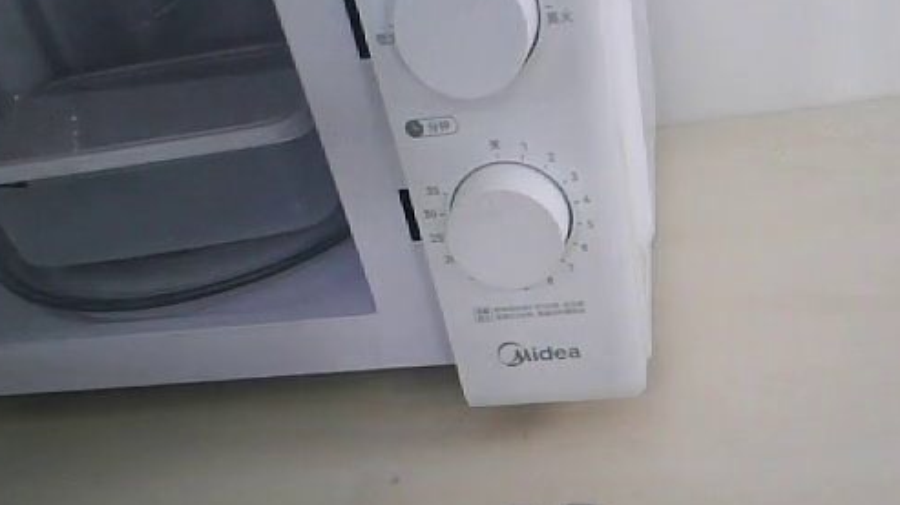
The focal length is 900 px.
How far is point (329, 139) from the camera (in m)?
0.368
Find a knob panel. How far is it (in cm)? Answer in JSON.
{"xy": [504, 225], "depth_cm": 32.6}
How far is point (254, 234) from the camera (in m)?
0.494
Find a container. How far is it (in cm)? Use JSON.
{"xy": [148, 179], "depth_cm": 47.3}
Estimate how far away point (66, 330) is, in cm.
45.8
